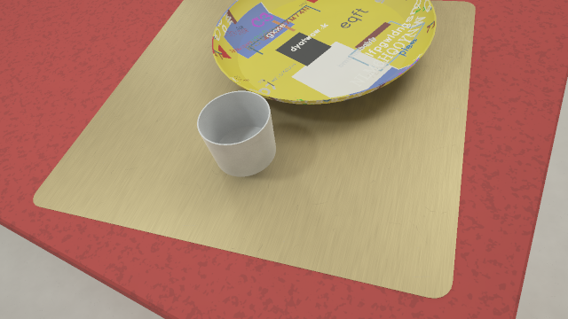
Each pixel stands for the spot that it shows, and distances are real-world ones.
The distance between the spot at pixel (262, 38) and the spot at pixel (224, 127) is 13 cm.
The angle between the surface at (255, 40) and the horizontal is 0 deg.
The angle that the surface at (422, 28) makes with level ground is 46 deg.
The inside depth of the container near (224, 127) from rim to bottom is 4 cm.
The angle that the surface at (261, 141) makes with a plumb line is 4 deg.
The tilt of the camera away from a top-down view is 40 deg.
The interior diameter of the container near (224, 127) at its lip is 6 cm.
